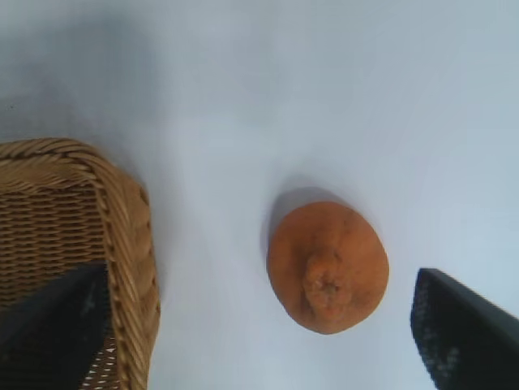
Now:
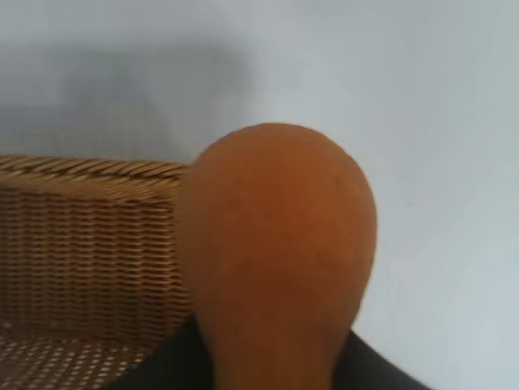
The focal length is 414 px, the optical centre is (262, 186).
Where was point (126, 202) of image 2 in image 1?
[40, 191]
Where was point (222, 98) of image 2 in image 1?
[120, 73]
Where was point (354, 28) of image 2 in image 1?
out of view
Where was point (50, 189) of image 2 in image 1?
out of view
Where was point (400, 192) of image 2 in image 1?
[305, 142]
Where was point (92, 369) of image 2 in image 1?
out of view
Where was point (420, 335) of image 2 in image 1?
hidden
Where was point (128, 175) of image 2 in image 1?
[10, 157]
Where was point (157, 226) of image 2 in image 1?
[75, 210]
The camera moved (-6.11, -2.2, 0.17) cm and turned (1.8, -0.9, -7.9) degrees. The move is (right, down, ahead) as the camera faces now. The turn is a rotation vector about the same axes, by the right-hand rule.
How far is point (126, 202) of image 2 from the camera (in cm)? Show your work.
Same point in image 1: (40, 191)
Lens distortion: small
Without the rotation = (40, 191) rotated by (-1.8, 0.9, 7.9) degrees = (49, 174)
Parallax in x = 49 - 126 = -77 px
Pixels from centre = 49 - 262 = -213 px
Depth = (focal length * move right - pixels from centre * move ahead) / parallax = (414 * (-6.11) - (-213) * 0.17) / (-77) = (-2529.54 - (-36.21)) / (-77) = -2493.33 / (-77) = 32.4 cm
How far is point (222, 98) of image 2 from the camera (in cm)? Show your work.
Same point in image 1: (120, 73)
Lens distortion: small
Without the rotation = (120, 73) rotated by (-1.8, 0.9, 7.9) degrees = (144, 70)
Parallax in x = 144 - 222 = -78 px
Pixels from centre = 144 - 262 = -118 px
Depth = (focal length * move right - pixels from centre * move ahead) / parallax = (414 * (-6.11) - (-118) * 0.17) / (-78) = (-2529.54 - (-20.06)) / (-78) = -2509.48 / (-78) = 32.2 cm
